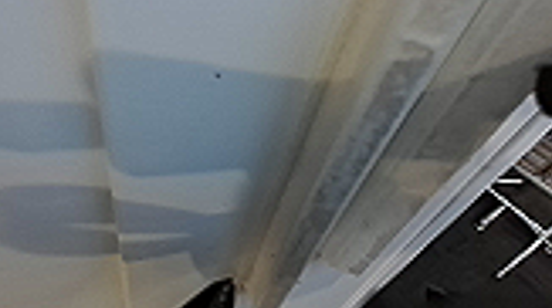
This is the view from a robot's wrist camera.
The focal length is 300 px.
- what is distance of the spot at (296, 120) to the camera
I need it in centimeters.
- 11.4 centimeters
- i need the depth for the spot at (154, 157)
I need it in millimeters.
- 95 millimeters
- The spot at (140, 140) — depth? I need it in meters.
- 0.088 meters
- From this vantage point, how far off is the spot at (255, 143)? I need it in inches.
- 4.5 inches
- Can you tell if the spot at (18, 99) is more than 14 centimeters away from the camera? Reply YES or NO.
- NO
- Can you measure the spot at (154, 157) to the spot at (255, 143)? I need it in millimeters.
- 36 millimeters
